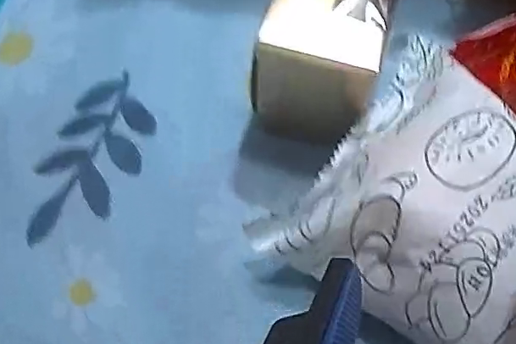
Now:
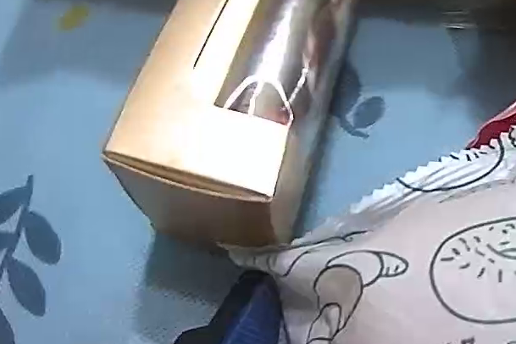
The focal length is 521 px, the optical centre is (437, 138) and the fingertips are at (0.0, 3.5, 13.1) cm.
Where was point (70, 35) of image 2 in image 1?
out of view
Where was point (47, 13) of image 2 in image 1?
out of view
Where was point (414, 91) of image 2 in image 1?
[426, 32]
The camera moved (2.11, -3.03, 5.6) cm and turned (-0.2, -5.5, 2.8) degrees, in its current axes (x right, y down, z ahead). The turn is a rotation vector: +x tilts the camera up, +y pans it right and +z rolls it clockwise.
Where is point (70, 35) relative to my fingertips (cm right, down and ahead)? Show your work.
In image 1: out of view, so can't triangulate
Depth ≈ 14.4 cm
Right of the camera ≈ -12.6 cm
Down from the camera ≈ -3.6 cm
Offset = (right, down, depth) − fingertips = (-12.6, -3.6, 14.4) − (0.0, 3.5, 13.1) = (-12.6, -7.1, 1.3) cm
Between the fingers? no
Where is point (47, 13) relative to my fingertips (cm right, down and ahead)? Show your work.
In image 1: out of view, so can't triangulate
Depth ≈ 14.6 cm
Right of the camera ≈ -14.2 cm
Down from the camera ≈ -4.6 cm
Offset = (right, down, depth) − fingertips = (-14.2, -4.6, 14.6) − (0.0, 3.5, 13.1) = (-14.2, -8.1, 1.5) cm
Between the fingers? no
